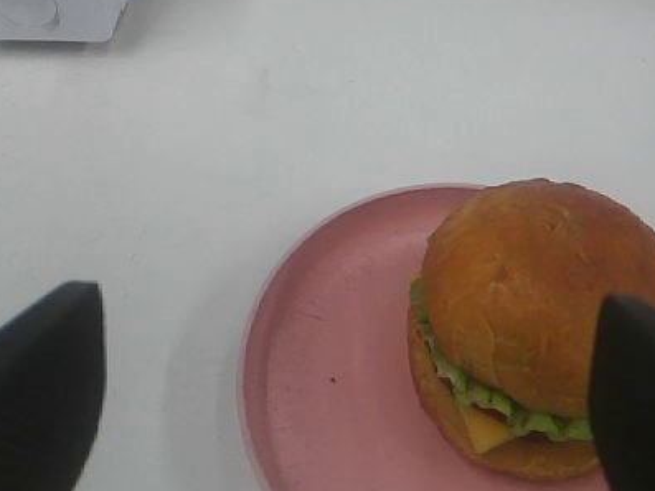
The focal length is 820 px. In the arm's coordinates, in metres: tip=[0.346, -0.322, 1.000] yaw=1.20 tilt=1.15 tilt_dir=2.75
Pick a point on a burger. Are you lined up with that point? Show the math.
Burger: at (543, 325)
Spot straight below the gripper: below the image
Error right in the image ≈ 0.076 m
Error up in the image ≈ 0.098 m
Image right, in the arm's axes = (cos(yaw), sin(yaw)) = (cos(1.20), sin(1.20)) = (0.362, 0.932)
Image up, in the arm's axes = (-sin(yaw), cos(yaw)) = (-0.932, 0.362)
Move = error right · image right + error up · image up = 0.076 · (0.362, 0.932) + 0.098 · (-0.932, 0.362) = (-0.064, 0.106) m
Target = tip + move = (0.346, -0.322) + (-0.064, 0.106) = (0.282, -0.216) m
Length of the move = √((-0.064)² + 0.106²) = 0.124 m
Lined up (within 0.02 m)? 0.124 ≥ 0.02, so no
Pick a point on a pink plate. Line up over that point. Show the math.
Pink plate: at (327, 411)
Spot straight below the gripper: below the image
Error right in the image ≈ 0.001 m
Error up in the image ≈ 0.109 m
Image right, in the arm's axes = (cos(yaw), sin(yaw)) = (cos(1.20), sin(1.20)) = (0.362, 0.932)
Image up, in the arm's axes = (-sin(yaw), cos(yaw)) = (-0.932, 0.362)
Move = error right · image right + error up · image up = 0.001 · (0.362, 0.932) + 0.109 · (-0.932, 0.362) = (-0.101, 0.040) m
Target = tip + move = (0.346, -0.322) + (-0.101, 0.040) = (0.245, -0.282) m
Length of the move = √((-0.101)² + 0.040²) = 0.109 m
Lined up before the move (within 0.02 m)? 0.109 ≥ 0.02, so no
